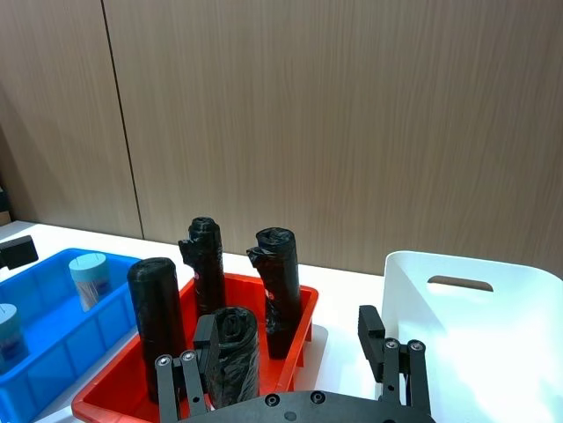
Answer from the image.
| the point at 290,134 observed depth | 23 inches |
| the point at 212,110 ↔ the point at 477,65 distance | 16 inches |
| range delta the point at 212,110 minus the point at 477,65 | 6 inches |
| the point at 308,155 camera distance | 23 inches |
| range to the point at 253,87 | 23 inches |
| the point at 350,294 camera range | 23 inches |
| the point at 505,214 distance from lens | 21 inches |
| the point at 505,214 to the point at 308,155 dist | 13 inches |
